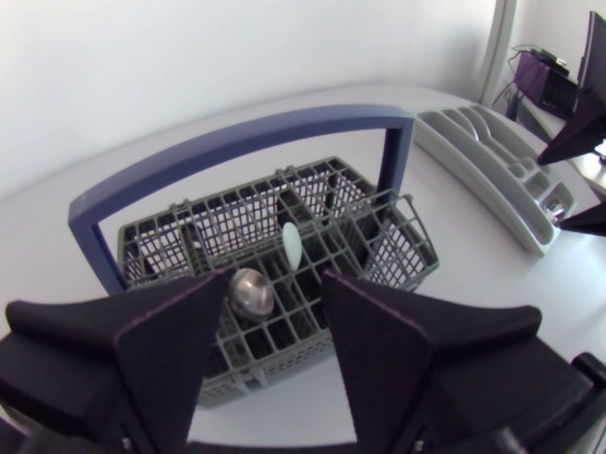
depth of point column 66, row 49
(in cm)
29.3
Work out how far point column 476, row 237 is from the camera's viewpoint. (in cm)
37.4
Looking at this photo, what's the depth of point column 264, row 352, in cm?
16.2
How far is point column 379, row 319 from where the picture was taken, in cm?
6.6
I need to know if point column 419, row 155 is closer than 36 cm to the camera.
no
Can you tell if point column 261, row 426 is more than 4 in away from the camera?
yes
